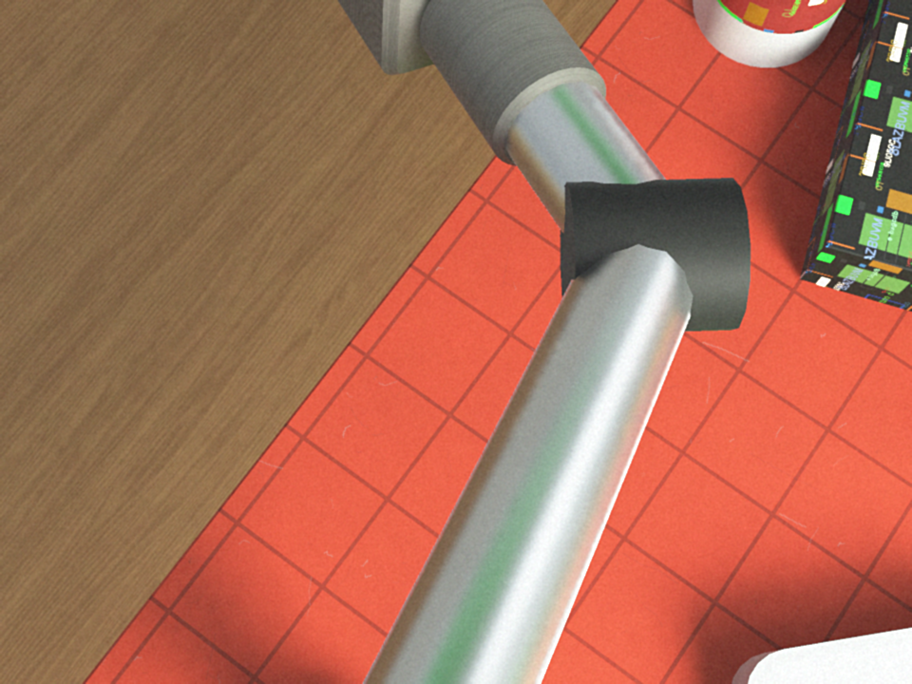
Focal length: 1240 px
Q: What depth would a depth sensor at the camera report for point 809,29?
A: 0.73 m
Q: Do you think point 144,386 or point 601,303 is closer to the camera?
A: point 601,303
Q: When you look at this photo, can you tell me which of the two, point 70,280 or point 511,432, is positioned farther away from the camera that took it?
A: point 70,280
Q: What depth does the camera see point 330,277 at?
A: 1.54 m
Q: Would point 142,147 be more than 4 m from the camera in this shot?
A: no
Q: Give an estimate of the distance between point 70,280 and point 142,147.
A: 0.20 m
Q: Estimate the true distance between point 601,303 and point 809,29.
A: 0.41 m
